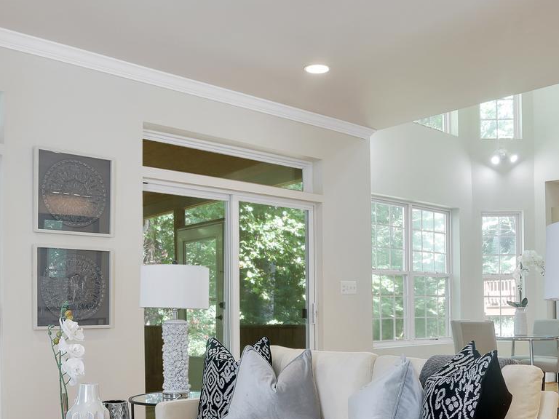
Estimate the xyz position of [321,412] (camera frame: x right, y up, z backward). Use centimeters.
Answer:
(20, -96, -319)

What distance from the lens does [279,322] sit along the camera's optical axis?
228 inches

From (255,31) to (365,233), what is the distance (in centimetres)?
258

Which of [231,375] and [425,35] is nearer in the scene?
[231,375]

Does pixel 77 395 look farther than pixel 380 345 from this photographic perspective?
No

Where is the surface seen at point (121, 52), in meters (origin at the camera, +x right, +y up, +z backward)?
(-1.00, 0.97, -4.69)

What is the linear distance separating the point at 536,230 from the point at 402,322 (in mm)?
2161

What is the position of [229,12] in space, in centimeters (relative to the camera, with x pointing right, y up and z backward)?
(-27, 107, -407)

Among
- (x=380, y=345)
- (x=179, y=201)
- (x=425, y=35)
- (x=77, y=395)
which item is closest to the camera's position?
(x=77, y=395)

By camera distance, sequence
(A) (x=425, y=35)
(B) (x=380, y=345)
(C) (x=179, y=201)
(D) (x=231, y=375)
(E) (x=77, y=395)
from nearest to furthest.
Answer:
(E) (x=77, y=395) → (D) (x=231, y=375) → (A) (x=425, y=35) → (C) (x=179, y=201) → (B) (x=380, y=345)

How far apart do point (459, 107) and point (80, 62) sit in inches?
113

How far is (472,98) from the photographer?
552 centimetres

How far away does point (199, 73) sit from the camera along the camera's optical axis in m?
5.07

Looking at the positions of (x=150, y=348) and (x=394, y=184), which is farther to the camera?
(x=394, y=184)

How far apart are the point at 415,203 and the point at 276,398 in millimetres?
5122

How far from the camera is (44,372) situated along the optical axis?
13.8 feet

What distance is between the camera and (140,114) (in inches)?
195

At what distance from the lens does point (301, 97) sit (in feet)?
18.5

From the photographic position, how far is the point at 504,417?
7.96 feet

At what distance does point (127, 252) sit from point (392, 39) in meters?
2.17

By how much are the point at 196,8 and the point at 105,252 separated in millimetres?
1629

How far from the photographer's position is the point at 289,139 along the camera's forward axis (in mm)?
5898

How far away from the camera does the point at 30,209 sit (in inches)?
169
